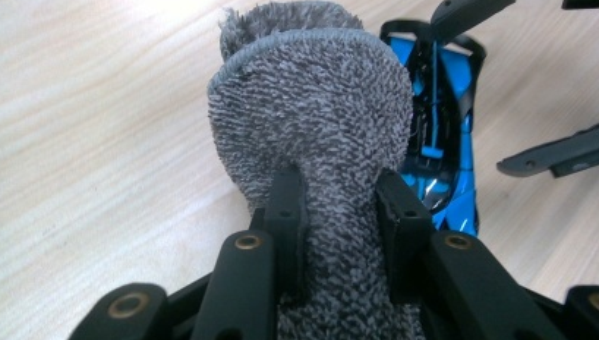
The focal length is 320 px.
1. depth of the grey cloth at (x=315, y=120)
0.081 m.
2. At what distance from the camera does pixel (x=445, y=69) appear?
0.189 m.
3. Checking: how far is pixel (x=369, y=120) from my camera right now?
0.084 m.
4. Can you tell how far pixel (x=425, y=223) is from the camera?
0.065 m.
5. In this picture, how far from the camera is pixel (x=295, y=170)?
0.082 m.
